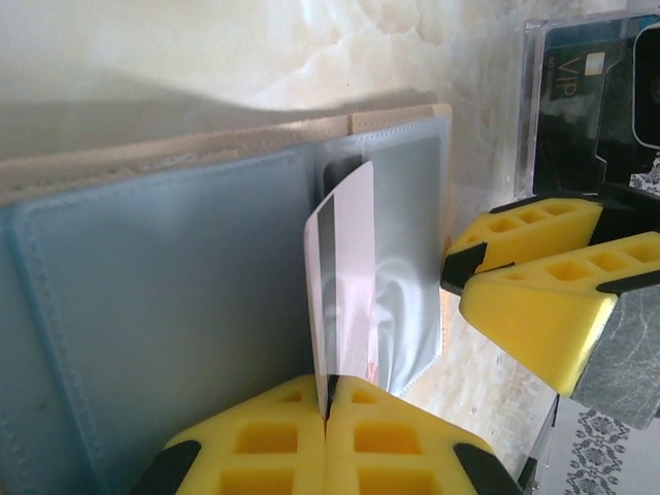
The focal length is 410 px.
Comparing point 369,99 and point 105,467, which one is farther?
point 369,99

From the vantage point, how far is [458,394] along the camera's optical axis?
0.770 ft

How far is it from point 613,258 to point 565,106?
0.151m

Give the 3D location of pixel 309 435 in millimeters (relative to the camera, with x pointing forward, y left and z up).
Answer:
(66, 2, -30)

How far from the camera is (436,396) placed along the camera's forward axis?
20.6cm

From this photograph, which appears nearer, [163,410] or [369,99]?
[163,410]

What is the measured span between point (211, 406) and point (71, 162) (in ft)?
0.160

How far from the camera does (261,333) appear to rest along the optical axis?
8.3 cm

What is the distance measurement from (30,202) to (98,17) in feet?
0.102

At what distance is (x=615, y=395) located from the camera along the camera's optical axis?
11.9 centimetres

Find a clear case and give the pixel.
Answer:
[588,93]

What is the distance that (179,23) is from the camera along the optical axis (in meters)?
0.070

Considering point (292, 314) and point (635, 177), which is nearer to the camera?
point (292, 314)

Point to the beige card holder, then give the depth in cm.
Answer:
[155,309], 6.5 cm

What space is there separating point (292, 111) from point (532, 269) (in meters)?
0.086

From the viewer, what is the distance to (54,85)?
0.058 metres

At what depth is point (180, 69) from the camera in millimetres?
72

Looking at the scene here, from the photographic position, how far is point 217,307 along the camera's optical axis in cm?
7.4

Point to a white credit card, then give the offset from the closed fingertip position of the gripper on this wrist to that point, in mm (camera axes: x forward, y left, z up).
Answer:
(345, 278), offset (3, -5, 28)

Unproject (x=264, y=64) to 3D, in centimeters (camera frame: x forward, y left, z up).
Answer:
(8.6, 1.3, 4.0)
